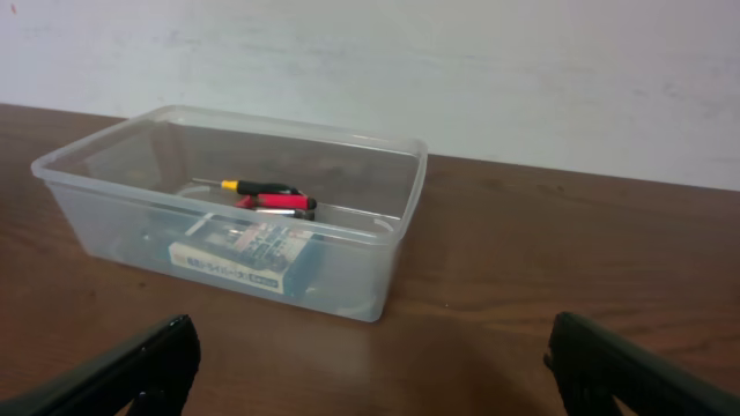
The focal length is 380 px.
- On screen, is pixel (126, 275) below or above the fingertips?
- Above.
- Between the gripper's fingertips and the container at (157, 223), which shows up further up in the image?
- The container at (157, 223).
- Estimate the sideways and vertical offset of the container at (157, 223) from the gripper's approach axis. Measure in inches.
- 6.7 inches left / 2.6 inches down.
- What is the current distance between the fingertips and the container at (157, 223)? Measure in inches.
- 10.5 inches.
